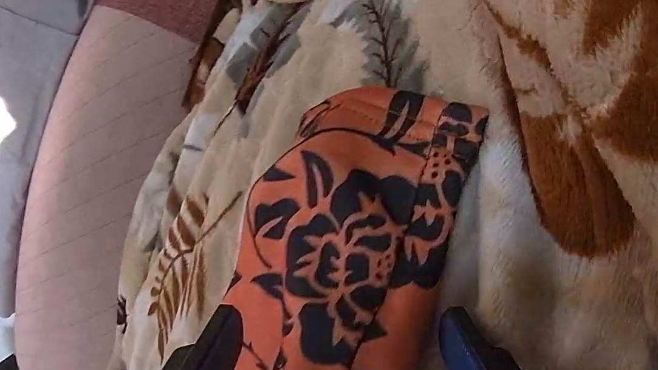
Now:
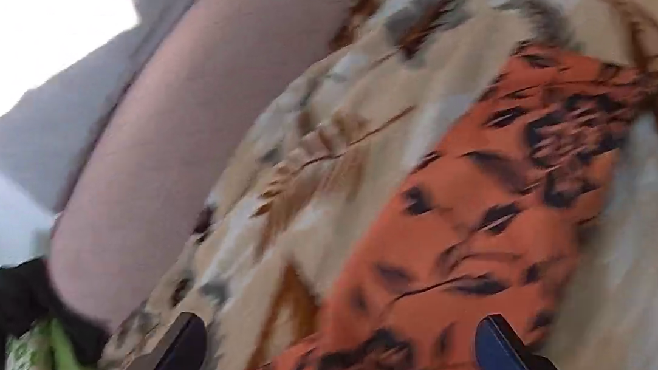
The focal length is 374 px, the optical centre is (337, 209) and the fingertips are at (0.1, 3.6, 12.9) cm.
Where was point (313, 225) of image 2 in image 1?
[184, 339]
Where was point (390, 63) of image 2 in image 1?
[228, 126]
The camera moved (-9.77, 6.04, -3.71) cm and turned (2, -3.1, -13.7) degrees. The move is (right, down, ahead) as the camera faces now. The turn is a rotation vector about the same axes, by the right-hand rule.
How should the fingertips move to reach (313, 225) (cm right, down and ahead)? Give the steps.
In image 1: (184, 339)
Lens distortion: too large to triangulate
Depth ≈ 27.9 cm
Right of the camera = (x − centre x) × depth ÷ focal length = (313 − 337) × 27.9 ÷ 374 = -1.8 cm
Down from the camera = (y − centre y) × depth ÷ focal length = (225 − 209) × 27.9 ÷ 374 = 1.2 cm
Offset = (right, down, depth) − fingertips = (-1.8, 1.2, 27.9) − (0.1, 3.6, 12.9) = (-1.9, -2.4, 15.0) cm
Would the fingertips close on that exact spot? no
